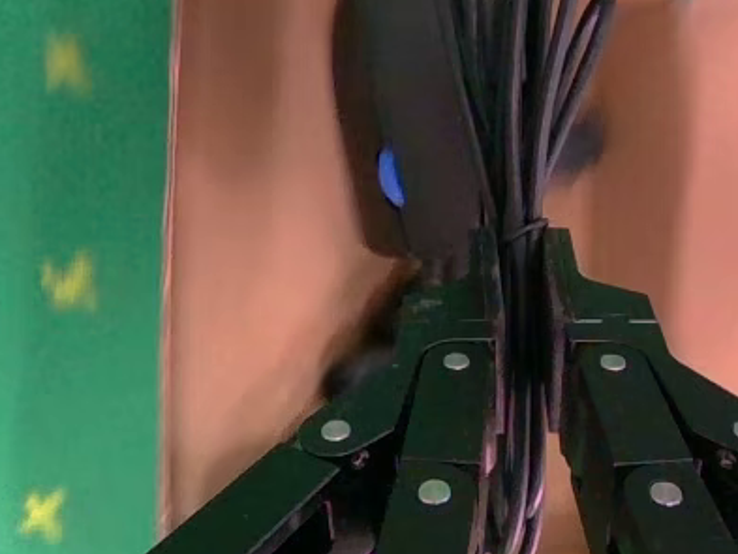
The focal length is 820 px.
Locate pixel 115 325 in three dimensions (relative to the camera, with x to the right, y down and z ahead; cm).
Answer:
(-8.1, 1.6, 27.7)

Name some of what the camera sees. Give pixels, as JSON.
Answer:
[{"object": "glossy black mouse", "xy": [406, 94]}]

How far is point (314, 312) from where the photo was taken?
30.0 centimetres

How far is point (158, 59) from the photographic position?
27.8cm

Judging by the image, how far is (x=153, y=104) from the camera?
0.912ft

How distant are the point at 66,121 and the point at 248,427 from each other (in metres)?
0.12

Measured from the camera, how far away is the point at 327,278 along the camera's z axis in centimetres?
30.1

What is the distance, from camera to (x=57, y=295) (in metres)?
0.27

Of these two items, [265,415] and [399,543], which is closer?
[399,543]

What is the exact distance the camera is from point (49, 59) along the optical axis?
10.47 inches

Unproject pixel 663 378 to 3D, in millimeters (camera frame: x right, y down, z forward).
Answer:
(40, 14, 106)

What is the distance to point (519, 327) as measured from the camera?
0.14m

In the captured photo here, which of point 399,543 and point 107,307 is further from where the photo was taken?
point 107,307

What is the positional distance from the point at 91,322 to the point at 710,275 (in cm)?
21.9

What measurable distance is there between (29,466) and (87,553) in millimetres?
34

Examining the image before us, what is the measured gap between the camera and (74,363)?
0.27 meters

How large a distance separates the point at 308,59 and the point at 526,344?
0.597ft
